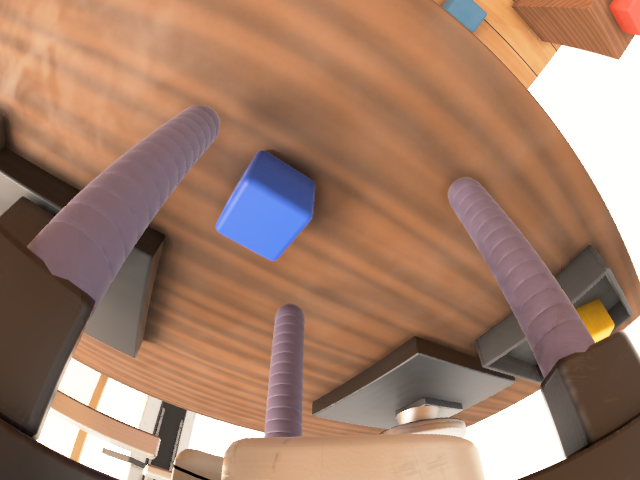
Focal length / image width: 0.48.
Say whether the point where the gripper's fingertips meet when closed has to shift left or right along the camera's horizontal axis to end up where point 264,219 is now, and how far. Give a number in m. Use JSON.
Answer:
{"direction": "left", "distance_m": 0.023}

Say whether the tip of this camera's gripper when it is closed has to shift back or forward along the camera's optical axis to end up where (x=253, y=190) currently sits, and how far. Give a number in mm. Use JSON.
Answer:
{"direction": "back", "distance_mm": 27}

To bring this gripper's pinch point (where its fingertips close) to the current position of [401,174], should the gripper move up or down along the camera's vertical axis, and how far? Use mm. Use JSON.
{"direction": "up", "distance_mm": 21}

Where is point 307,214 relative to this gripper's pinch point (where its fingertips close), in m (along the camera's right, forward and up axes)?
(-0.005, -0.019, -0.001)

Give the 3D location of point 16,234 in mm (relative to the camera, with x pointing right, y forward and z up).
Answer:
(-166, 110, 3)

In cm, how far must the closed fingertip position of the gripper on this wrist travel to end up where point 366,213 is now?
2.9

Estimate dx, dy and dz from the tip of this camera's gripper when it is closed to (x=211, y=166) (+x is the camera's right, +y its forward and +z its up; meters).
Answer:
(-0.054, 0.001, 0.025)

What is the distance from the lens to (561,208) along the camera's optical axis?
0.485 feet

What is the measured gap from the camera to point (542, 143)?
0.125 m

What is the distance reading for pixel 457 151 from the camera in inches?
5.23

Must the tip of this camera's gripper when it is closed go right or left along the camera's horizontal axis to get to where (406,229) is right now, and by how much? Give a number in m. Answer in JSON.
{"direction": "right", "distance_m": 0.047}

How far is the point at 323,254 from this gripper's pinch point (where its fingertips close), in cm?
3.9

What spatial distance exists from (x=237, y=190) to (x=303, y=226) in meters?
0.030

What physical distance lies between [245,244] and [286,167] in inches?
1.54

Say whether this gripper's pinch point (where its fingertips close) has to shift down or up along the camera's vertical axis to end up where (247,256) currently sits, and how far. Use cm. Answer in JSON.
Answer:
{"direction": "down", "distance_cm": 2.1}

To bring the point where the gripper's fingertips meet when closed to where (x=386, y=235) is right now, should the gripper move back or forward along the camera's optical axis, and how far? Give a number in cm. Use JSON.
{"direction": "forward", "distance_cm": 2.5}

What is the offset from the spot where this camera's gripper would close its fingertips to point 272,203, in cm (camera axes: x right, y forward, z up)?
(-1.9, -2.3, 0.3)

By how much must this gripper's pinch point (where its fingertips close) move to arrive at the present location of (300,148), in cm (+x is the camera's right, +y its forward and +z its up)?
(-0.9, -0.5, 3.1)

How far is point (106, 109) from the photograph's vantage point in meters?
0.120

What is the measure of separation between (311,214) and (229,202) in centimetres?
3.4
